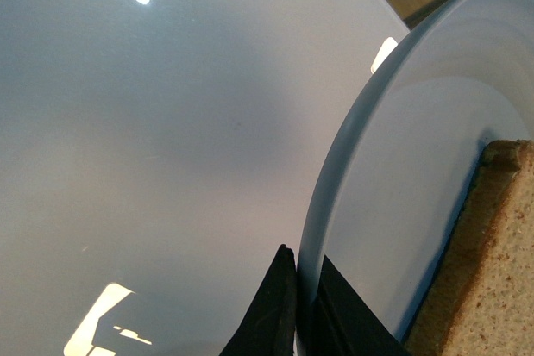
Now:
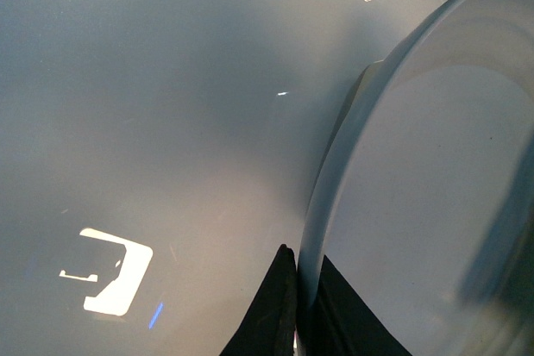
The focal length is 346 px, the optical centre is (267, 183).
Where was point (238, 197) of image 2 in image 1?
hidden
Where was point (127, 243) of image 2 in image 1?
hidden
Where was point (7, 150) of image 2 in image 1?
[198, 253]
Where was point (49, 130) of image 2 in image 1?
[225, 239]
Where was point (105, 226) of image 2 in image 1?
hidden
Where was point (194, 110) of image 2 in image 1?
hidden
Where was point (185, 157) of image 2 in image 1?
hidden
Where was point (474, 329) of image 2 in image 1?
out of view
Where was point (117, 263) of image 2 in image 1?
hidden
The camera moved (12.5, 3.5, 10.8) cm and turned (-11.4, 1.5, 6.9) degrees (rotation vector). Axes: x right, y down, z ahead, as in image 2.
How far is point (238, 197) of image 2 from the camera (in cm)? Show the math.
Same point in image 1: hidden, so can't triangulate
Depth ≈ 37.1 cm
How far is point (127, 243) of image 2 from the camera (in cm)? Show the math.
Same point in image 1: hidden, so can't triangulate
Depth ≈ 31.6 cm
